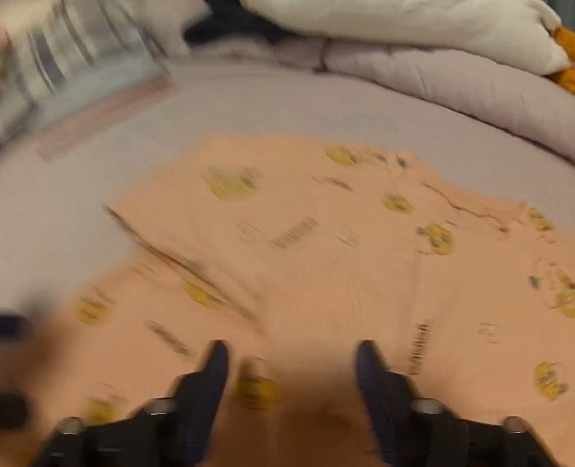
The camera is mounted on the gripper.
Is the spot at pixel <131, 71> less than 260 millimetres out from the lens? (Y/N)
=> N
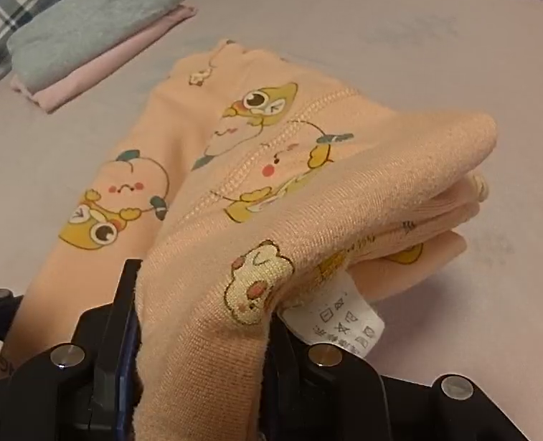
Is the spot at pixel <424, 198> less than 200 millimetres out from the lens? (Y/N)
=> Y
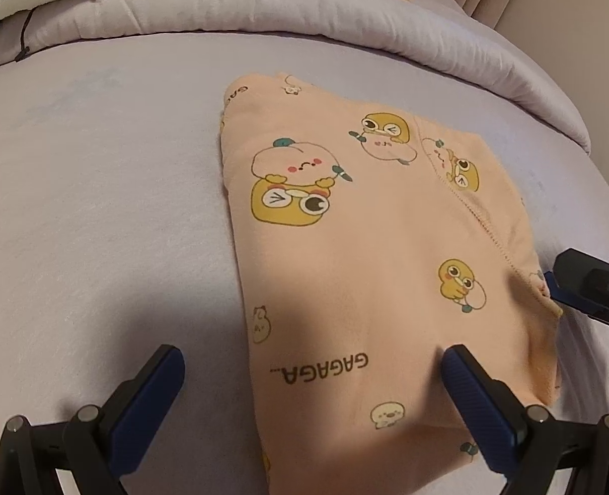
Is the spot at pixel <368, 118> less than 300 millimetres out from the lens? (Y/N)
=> Y
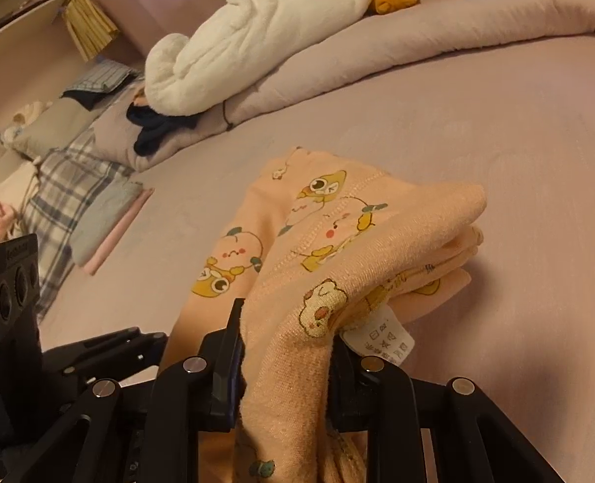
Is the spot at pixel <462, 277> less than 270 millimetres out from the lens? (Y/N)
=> Y
